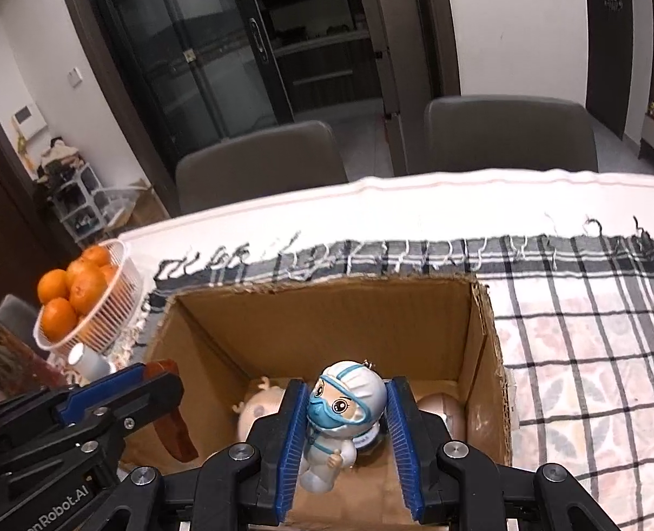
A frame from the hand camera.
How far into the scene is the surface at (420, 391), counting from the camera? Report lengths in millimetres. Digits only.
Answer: 280
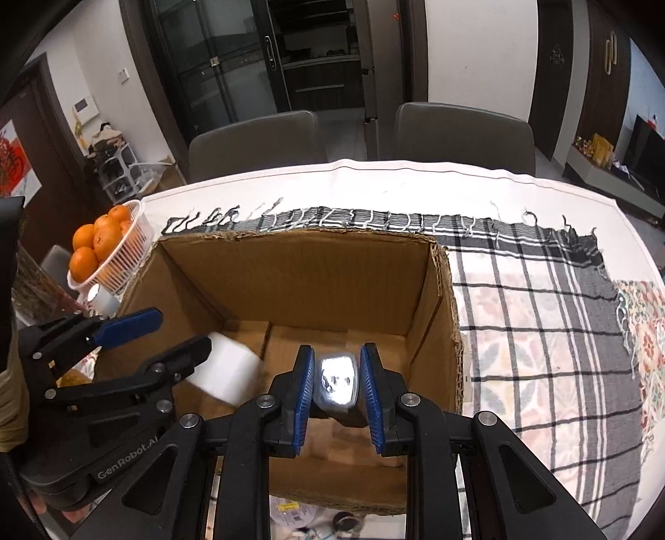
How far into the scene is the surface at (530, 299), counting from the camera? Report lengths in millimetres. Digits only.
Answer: 266
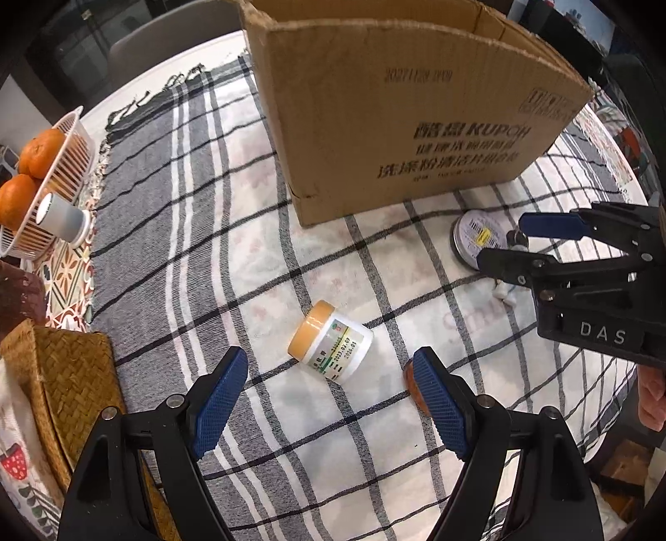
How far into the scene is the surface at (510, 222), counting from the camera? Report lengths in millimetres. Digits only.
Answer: 196
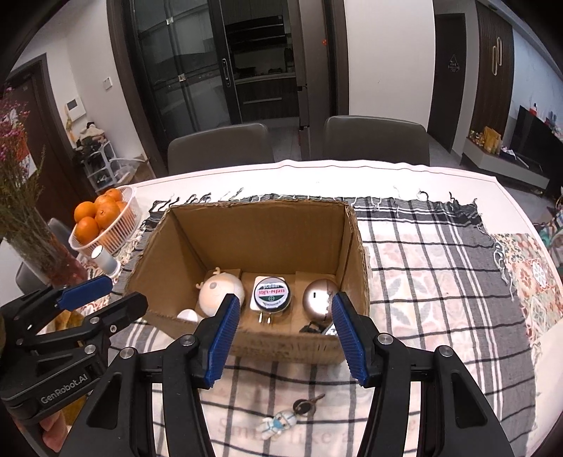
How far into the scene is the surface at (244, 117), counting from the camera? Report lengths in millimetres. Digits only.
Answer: 2953
